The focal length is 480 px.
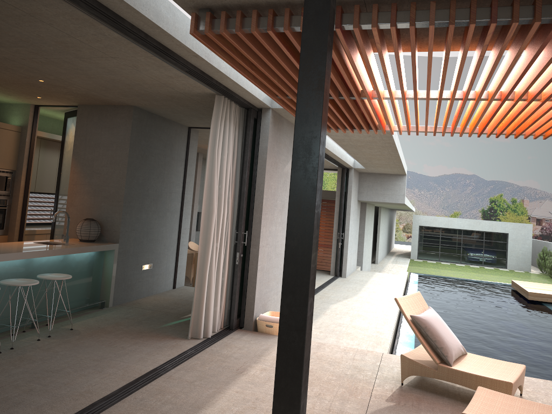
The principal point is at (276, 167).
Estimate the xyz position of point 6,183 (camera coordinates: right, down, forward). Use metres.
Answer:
(-4.23, 0.25, 7.47)

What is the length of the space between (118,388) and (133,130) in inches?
159

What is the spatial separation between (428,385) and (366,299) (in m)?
6.19

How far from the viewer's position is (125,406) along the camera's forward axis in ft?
12.3

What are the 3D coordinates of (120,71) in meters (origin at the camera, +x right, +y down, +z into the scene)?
(-1.70, -1.04, 5.20)

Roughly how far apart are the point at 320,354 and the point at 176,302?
9.54 feet

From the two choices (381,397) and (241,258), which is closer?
(381,397)

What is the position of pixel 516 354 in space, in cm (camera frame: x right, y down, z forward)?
(366, 286, 726)

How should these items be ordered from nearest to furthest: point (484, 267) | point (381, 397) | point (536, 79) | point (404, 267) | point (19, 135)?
point (536, 79) → point (381, 397) → point (19, 135) → point (404, 267) → point (484, 267)

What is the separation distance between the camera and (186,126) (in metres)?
8.72

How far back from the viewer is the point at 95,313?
21.0 ft

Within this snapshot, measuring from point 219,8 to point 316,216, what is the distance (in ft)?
6.04

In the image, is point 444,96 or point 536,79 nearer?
point 536,79

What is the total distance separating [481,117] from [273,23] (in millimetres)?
3031

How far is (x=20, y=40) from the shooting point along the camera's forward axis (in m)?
4.36

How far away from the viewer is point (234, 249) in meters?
6.42

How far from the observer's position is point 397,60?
3452mm

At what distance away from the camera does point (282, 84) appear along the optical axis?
4515mm

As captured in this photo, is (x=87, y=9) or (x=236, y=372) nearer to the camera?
(x=87, y=9)

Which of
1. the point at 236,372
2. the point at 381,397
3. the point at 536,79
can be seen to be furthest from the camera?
the point at 236,372

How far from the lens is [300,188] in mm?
2102

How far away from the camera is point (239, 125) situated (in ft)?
21.1

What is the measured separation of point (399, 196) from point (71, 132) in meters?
10.5
